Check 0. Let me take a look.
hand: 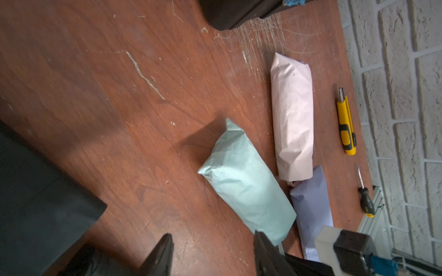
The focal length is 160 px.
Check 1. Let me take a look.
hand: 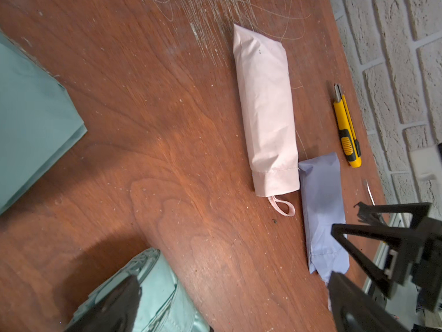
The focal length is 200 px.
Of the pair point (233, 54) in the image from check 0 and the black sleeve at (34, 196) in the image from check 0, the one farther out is point (233, 54) in the image from check 0.
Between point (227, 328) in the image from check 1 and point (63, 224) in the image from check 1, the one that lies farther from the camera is point (227, 328) in the image from check 1.
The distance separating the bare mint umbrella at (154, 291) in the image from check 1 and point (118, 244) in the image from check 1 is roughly 4.8 cm.
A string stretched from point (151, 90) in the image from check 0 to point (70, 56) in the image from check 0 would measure 6.5 cm.
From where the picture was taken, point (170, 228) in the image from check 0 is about 17.6 cm away.
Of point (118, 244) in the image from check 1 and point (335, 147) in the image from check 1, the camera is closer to point (118, 244) in the image from check 1.
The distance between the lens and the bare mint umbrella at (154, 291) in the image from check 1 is 14.3 cm.
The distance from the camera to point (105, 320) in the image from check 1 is 7.2 cm.
